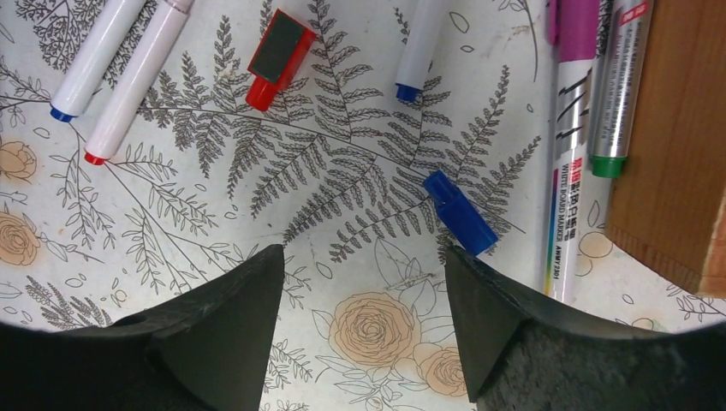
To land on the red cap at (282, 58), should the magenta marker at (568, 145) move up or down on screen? up
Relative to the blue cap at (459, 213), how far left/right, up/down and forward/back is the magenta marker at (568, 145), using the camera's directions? 34 mm to the right; 23 mm up; 15 mm back
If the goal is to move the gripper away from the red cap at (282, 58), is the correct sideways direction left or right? right
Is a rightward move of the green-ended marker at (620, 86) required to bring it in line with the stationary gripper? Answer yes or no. no
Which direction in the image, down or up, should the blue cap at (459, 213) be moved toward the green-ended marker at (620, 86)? up
